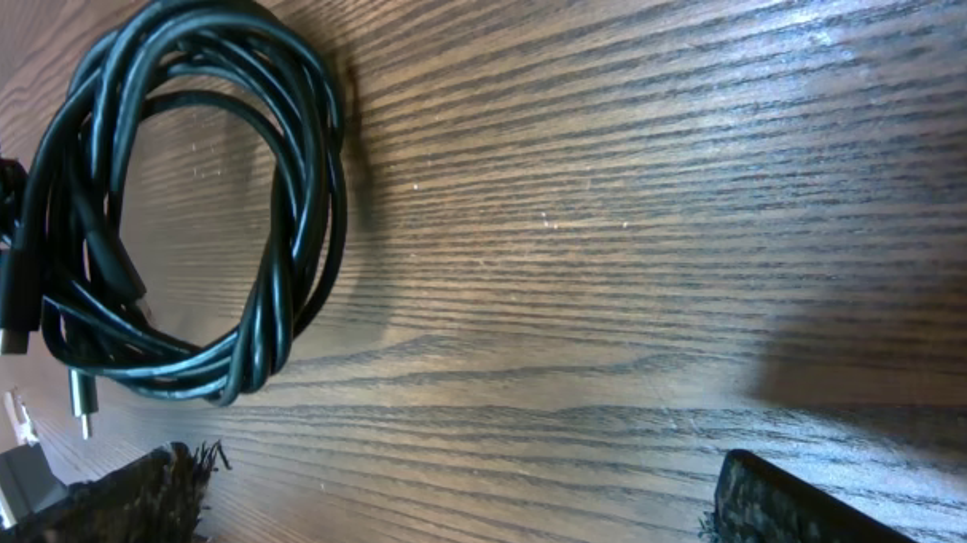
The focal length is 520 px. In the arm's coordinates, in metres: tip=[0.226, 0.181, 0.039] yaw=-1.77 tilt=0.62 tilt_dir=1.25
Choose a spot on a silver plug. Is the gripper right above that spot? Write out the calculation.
Silver plug: pixel (82, 381)
Spot straight below the gripper: (583, 363)
Gap right in the image: about -0.136 m
Gap up in the image: about -0.020 m
Image right, in the arm's axes = (cos(yaw), sin(yaw)) = (cos(-1.77), sin(-1.77)) = (-0.198, -0.980)
Image up, in the arm's axes = (-sin(yaw), cos(yaw)) = (0.980, -0.198)
Move = gap right * image right + gap up * image up = -0.136 * (-0.198, -0.980) + (-0.020) * (0.980, -0.198) = (0.007, 0.137) m
Target = tip + move = (0.226, 0.181) + (0.007, 0.137) = (0.233, 0.318) m
Length of the move = sqrt(0.007^2 + 0.137^2) = 0.137 m
Lined up (within 0.02 m)? 0.137 >= 0.02, so no
